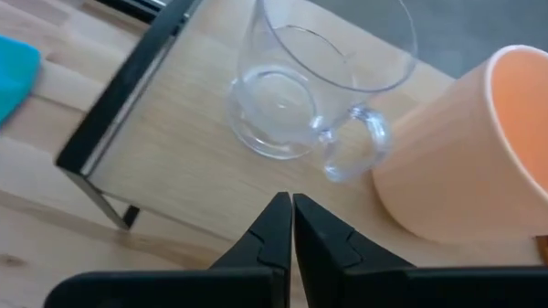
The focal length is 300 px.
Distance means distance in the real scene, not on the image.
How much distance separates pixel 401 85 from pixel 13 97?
1.144 ft

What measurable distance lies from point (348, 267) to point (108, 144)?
0.140 metres

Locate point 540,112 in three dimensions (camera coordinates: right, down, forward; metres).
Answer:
(0.139, -0.021, 0.157)

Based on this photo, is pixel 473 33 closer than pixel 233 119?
No

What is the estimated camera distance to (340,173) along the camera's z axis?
0.609 feet

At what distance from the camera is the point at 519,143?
16.4 centimetres

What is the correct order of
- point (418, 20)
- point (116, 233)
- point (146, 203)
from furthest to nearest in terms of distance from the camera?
point (418, 20)
point (116, 233)
point (146, 203)

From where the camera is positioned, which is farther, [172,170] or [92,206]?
[92,206]

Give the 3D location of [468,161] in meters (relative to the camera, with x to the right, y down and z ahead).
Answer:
(0.081, 0.003, 0.124)

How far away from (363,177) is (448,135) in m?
0.070

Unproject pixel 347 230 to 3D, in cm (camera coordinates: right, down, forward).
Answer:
(1.9, 2.0, 7.7)

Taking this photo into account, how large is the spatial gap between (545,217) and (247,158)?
0.135 metres

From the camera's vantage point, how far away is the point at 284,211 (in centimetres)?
8.8

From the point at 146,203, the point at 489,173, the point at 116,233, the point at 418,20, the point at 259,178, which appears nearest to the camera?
the point at 489,173

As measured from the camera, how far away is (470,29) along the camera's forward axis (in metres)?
2.134

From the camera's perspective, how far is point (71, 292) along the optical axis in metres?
0.034

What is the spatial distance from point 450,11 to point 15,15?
8.386 feet

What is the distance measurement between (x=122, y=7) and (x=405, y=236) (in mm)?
377

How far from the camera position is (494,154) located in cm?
11.4

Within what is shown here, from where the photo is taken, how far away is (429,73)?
0.255 meters

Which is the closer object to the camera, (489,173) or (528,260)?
(489,173)

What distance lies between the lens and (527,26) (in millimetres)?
2392

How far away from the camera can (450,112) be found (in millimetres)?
134
